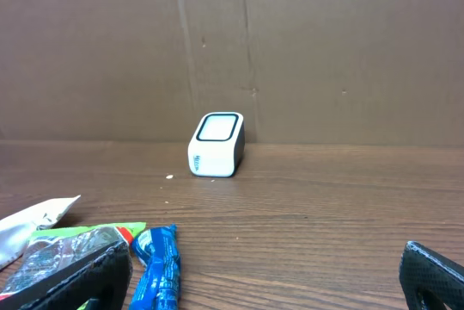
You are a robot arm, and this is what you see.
If this photo were flipped vertically, which side would the blue foil packet at [155, 244] be on, right or left?
a. right
b. left
Answer: b
Turn the image a quarter turn counterclockwise. Which of the white rounded-square plastic scanner or the blue foil packet at [155, 244] would then be further right?
a. the white rounded-square plastic scanner
b. the blue foil packet
Answer: b
If they were matching objects, which would take up fewer pixels in this wrist-camera shot, the blue foil packet at [155, 244] or the white rounded-square plastic scanner?
a. the blue foil packet
b. the white rounded-square plastic scanner
Answer: b
Suppose a person claims the white rounded-square plastic scanner is closer to the lens than the blue foil packet at [155, 244]. Is that person wrong or right?
a. right
b. wrong
Answer: b
If the image gets a direction arrow showing which way the white rounded-square plastic scanner must move to reach the gripper, does it point left or right?
a. right
b. left
Answer: a
Hit the blue foil packet at [155, 244] sideways toward the nearest side edge of the frame. Which way is that, right or left?
a. right
b. left
Answer: b
